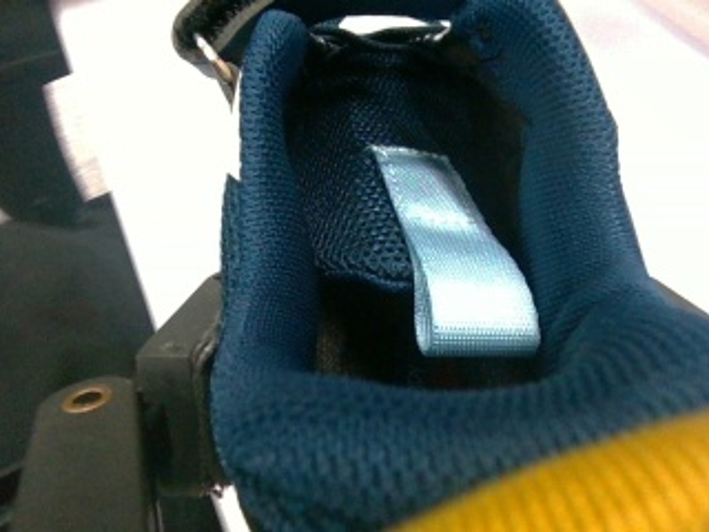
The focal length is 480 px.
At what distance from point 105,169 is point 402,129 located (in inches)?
6.93

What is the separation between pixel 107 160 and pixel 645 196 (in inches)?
8.93

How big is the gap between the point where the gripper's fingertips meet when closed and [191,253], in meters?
0.110

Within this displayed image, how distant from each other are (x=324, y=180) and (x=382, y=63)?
0.028 meters

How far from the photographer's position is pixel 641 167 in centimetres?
17.5

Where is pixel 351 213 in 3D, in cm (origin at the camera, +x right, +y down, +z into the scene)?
(0.0, -1.0, 9.0)

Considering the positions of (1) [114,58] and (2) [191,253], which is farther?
(1) [114,58]

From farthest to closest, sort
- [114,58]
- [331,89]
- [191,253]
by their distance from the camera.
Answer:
[114,58] → [191,253] → [331,89]

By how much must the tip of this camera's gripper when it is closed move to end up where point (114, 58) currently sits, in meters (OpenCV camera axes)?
(-0.146, -0.119, 0.157)

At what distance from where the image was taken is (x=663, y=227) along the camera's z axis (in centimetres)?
16.2

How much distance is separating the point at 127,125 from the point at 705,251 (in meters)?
0.249

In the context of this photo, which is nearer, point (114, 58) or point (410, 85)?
point (410, 85)

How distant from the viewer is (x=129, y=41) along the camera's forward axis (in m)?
0.276

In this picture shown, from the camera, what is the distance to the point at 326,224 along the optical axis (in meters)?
0.090

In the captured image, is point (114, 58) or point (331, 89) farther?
point (114, 58)

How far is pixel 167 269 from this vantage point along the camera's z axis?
187mm

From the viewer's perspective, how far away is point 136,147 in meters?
0.227

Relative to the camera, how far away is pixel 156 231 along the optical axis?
0.198 meters

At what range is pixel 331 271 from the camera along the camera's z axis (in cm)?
8.7

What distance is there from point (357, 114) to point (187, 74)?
0.188m

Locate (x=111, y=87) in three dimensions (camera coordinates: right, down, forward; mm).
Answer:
(-125, -92, 255)

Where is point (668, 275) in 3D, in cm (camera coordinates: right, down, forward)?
(10.4, 0.3, 15.3)

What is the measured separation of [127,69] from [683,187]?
268 millimetres

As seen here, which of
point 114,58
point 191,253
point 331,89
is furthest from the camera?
point 114,58

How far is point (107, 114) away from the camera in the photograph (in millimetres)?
244
